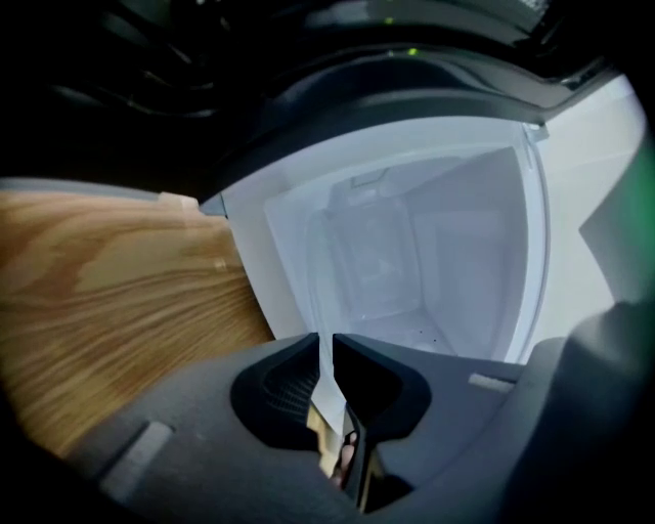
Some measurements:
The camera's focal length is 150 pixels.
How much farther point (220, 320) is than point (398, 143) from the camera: 21 mm.
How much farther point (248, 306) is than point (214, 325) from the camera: 30 mm.
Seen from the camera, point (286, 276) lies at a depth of 85 mm.
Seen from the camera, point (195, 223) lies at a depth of 75 mm.
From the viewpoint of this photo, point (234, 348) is 83 mm away.
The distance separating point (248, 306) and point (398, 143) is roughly 137 mm.
